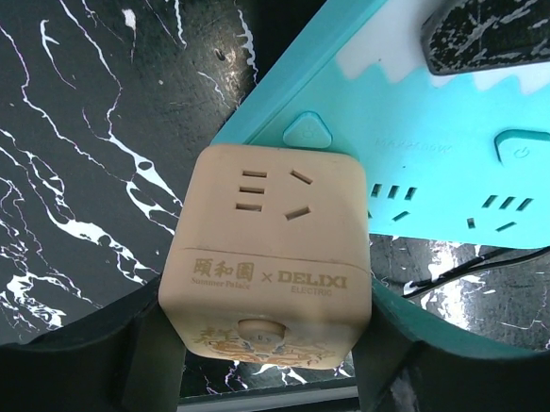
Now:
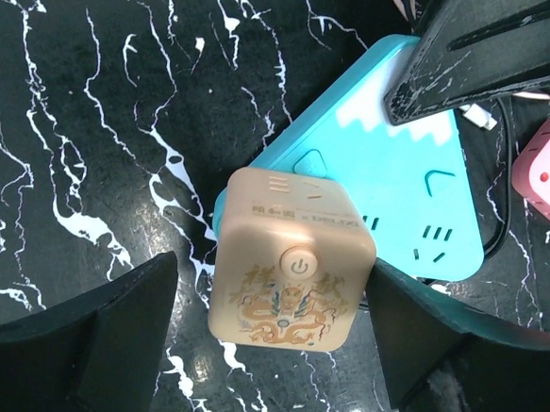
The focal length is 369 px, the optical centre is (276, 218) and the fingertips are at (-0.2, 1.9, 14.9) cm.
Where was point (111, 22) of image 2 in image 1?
[14, 7]
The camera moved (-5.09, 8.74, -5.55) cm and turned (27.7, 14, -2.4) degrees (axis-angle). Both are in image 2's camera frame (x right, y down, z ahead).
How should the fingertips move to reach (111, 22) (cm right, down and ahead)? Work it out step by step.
In image 1: (14, 7)
Lens distortion: small
With the camera's turn undone = (14, 7) rotated by (-27.7, -14, 2.4) degrees = (-84, 172)
Parallax in x = -84 - 111 = -195 px
Pixels from centre = -84 - 276 = -360 px
Depth = (focal length * move right - pixels from centre * move ahead) / parallax = (369 * (-5.09) - (-360) * (-5.55)) / (-195) = (-1878.21 - 1998) / (-195) = -3876.21 / (-195) = 19.9 cm
Right of the camera ~ -9.0 cm
Down from the camera ~ -10.7 cm
Offset = (right, down, depth) - fingertips = (-9.0, -10.7, 19.9) - (-0.2, 1.9, 14.9) = (-8.8, -12.6, 5.0) cm
Between the fingers? no
